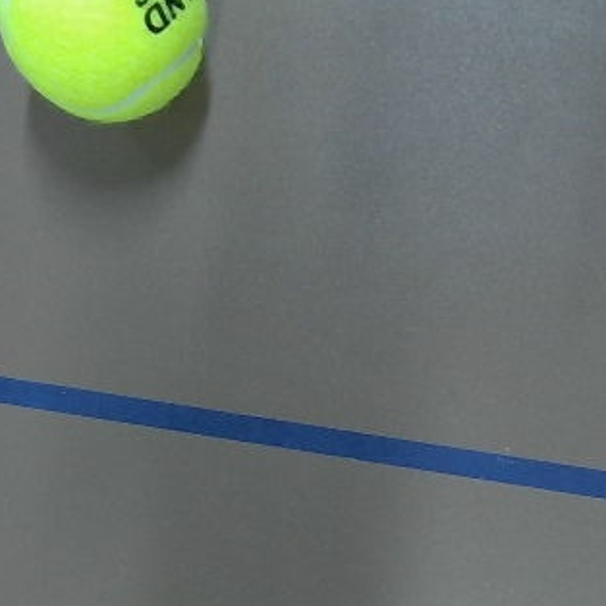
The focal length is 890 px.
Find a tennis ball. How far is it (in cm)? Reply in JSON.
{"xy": [109, 45], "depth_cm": 28.1}
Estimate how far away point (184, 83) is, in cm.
31.1
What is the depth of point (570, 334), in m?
0.327
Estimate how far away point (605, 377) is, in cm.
32.6
